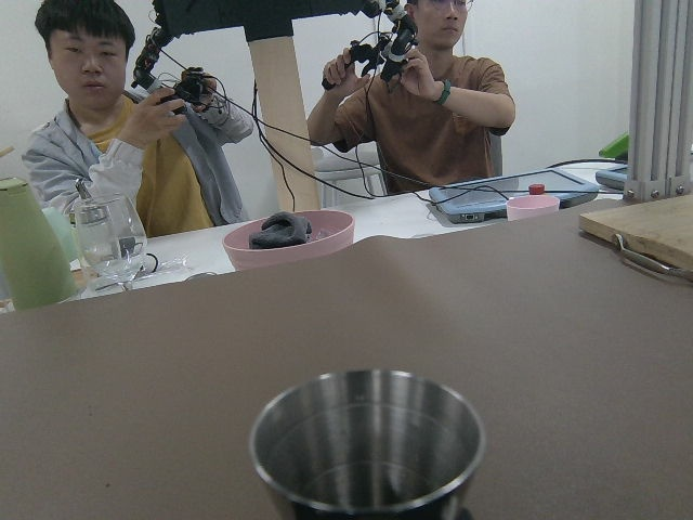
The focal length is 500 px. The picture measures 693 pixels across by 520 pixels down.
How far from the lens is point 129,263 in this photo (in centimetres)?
64.7

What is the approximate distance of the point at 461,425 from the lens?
0.219 m

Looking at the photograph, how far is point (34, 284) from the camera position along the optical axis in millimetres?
593

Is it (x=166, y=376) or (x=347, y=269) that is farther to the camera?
(x=347, y=269)

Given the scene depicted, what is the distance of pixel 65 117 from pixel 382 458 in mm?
1297

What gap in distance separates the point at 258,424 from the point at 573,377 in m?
0.194

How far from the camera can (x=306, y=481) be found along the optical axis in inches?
8.77

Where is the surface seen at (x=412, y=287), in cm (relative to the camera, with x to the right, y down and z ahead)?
(5.9, 2.3, 46.1)

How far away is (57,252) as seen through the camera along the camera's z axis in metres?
0.611

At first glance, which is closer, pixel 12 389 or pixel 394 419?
pixel 394 419

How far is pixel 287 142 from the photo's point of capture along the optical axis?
1117mm

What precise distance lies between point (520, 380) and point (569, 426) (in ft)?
0.153

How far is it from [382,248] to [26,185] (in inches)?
16.42

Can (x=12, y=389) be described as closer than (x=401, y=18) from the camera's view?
Yes

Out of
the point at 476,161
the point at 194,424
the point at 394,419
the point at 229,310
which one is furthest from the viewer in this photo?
the point at 476,161

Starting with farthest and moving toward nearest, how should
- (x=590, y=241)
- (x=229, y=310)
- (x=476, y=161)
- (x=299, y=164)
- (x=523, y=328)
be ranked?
1. (x=476, y=161)
2. (x=299, y=164)
3. (x=590, y=241)
4. (x=229, y=310)
5. (x=523, y=328)

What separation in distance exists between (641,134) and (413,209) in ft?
1.924

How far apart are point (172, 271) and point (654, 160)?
2.505 feet

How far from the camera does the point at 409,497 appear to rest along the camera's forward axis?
0.726 feet

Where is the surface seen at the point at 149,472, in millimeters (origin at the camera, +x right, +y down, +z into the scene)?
(-108, 115, 274)

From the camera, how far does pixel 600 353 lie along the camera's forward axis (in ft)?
1.054

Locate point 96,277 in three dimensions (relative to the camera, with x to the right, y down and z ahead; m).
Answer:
(-0.313, 0.019, 0.630)

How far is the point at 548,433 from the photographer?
0.261 meters
